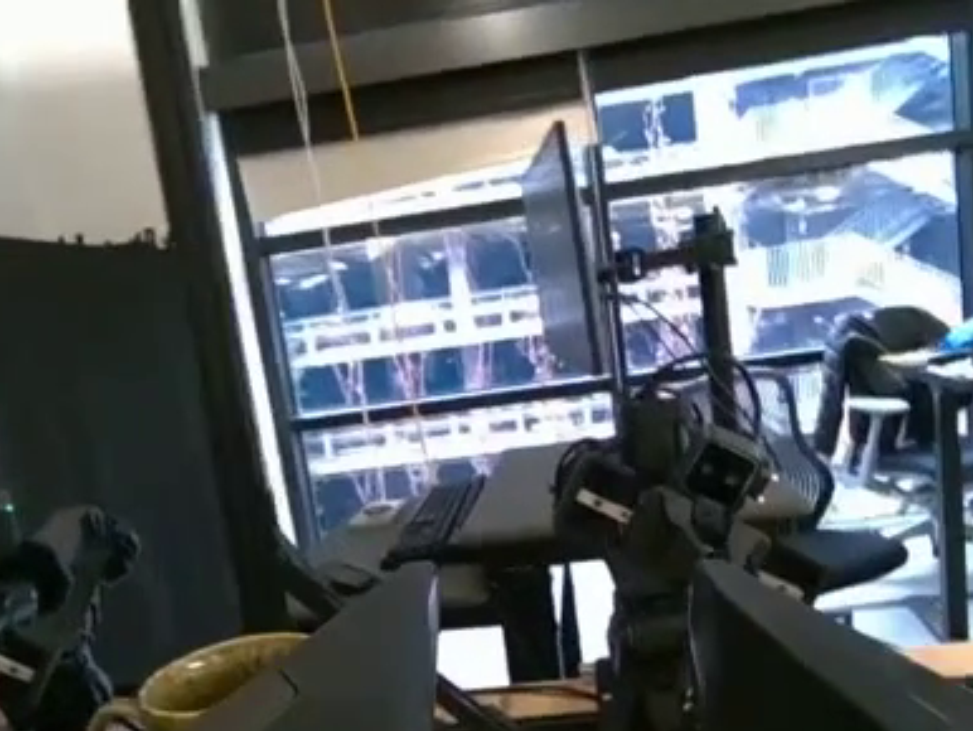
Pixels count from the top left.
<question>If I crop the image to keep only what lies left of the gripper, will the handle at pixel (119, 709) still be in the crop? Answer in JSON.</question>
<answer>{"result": "yes"}</answer>
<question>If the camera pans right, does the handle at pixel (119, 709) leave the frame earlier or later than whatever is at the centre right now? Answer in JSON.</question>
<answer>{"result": "earlier"}</answer>
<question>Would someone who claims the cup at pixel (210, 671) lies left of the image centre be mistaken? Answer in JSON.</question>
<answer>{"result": "no"}</answer>
